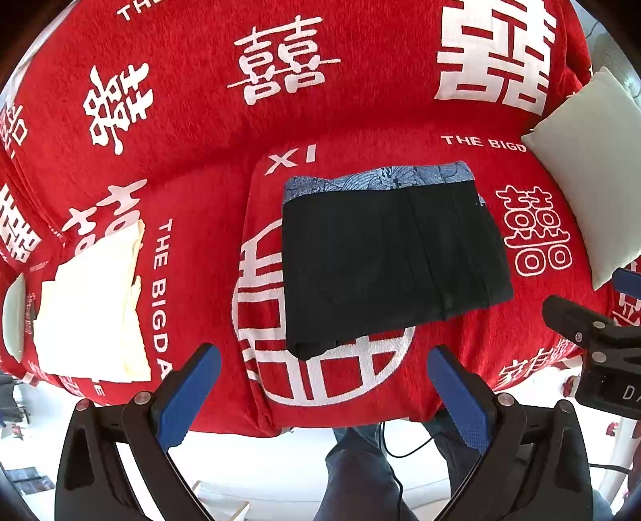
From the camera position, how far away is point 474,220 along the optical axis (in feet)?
0.865

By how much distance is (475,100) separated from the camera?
0.354 meters

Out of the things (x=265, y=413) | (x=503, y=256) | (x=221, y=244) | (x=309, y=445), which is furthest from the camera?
(x=309, y=445)

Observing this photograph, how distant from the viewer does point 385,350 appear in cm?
29.7

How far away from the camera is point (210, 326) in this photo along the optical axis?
35.3 cm

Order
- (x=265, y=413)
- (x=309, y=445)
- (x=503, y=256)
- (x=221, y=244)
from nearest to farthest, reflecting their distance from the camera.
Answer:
(x=503, y=256)
(x=265, y=413)
(x=221, y=244)
(x=309, y=445)

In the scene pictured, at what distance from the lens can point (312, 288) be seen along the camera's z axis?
0.869 ft

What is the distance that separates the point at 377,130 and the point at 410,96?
9.8 centimetres

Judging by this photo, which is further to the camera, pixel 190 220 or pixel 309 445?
pixel 309 445

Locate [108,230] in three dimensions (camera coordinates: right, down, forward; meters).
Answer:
(-0.542, -0.085, 0.457)

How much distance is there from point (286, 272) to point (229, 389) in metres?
0.213

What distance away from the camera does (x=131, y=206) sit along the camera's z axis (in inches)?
18.78

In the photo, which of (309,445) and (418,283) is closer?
(418,283)

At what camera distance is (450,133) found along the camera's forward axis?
1.338ft

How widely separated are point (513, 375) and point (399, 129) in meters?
0.497

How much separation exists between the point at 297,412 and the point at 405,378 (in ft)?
0.540

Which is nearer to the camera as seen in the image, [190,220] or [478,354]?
[478,354]

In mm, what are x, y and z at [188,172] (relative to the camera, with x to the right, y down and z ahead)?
(-291, -197, 468)

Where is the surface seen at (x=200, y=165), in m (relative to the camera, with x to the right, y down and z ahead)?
(-0.257, -0.207, 0.461)

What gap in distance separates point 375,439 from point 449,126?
2.187ft

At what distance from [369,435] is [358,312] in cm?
36.0

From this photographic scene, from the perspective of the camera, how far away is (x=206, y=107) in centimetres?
35.1

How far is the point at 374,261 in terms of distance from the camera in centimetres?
26.6
